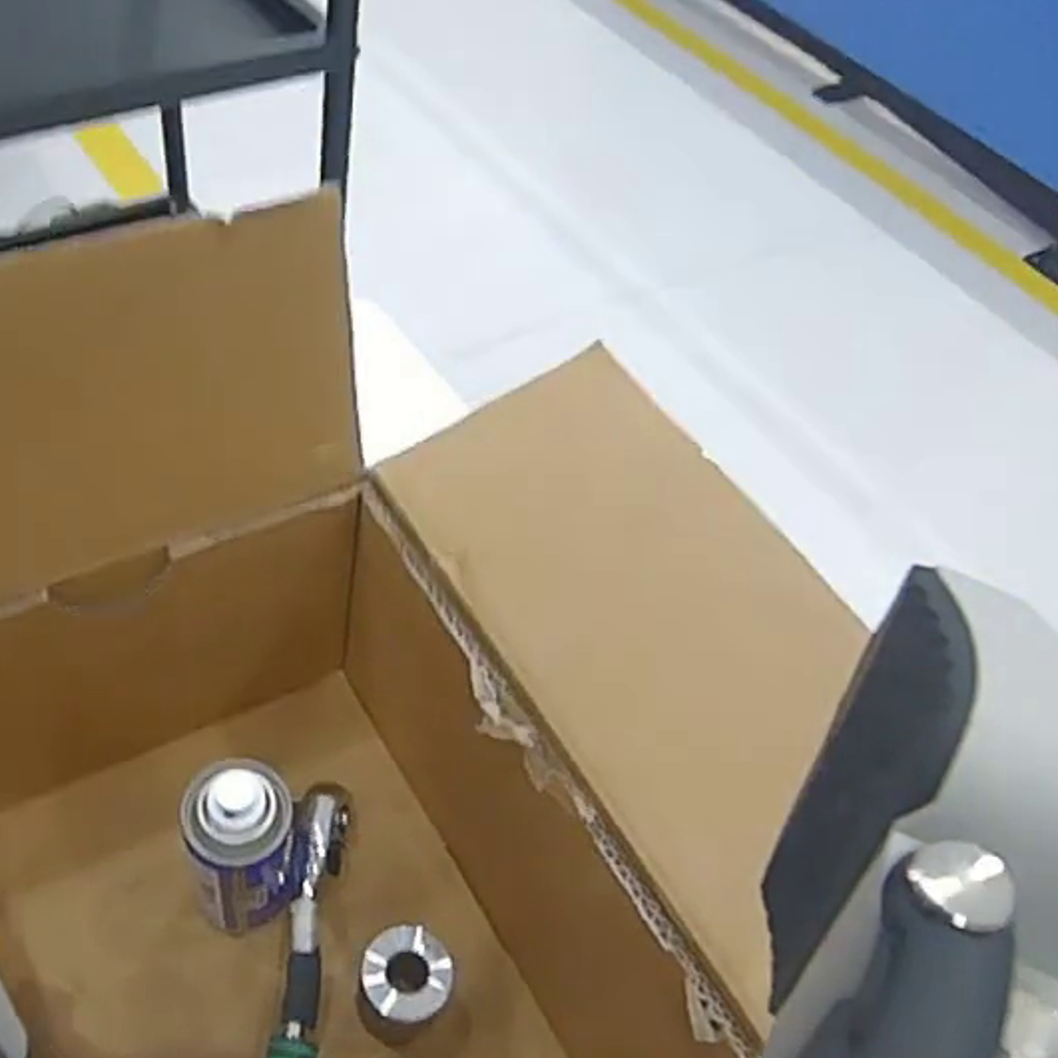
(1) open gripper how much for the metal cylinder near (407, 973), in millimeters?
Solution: 44 mm
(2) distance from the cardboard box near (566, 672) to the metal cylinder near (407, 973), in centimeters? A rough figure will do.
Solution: 15 cm
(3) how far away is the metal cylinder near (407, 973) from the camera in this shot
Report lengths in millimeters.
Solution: 408 mm
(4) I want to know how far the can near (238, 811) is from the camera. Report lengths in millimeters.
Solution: 362 mm
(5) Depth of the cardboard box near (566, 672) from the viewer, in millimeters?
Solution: 357 mm
